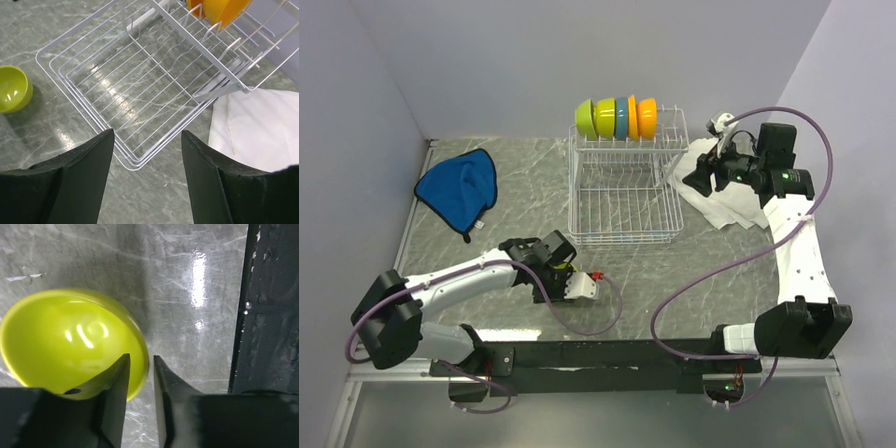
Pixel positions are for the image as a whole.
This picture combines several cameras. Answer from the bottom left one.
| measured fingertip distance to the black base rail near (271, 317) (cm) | 13.5 |
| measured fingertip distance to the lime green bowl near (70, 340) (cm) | 7.5 |
